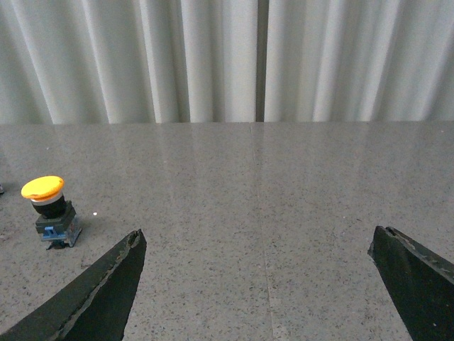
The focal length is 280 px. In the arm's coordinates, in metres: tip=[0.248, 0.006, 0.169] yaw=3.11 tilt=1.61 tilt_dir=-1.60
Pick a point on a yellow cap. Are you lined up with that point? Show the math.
Yellow cap: at (43, 188)
Where the gripper would land, going straight down: below the picture
Gap right in the picture ≈ -0.195 m
Gap up in the picture ≈ 0.162 m
Picture right, in the arm's axes = (cos(yaw), sin(yaw)) = (cos(3.11), sin(3.11)) = (-1.000, 0.032)
Picture up, in the arm's axes = (-sin(yaw), cos(yaw)) = (-0.032, -1.000)
Move = gap right × picture right + gap up × picture up = -0.195 × (-1.000, 0.032) + 0.162 × (-0.032, -1.000) = (0.190, -0.168) m
Goal = tip + move = (0.248, 0.006) + (0.190, -0.168) = (0.438, -0.162) m
Length of the move = √(0.190² + (-0.168)²) = 0.254 m
Lined up (within 0.02 m)? 0.254 ≥ 0.02, so no
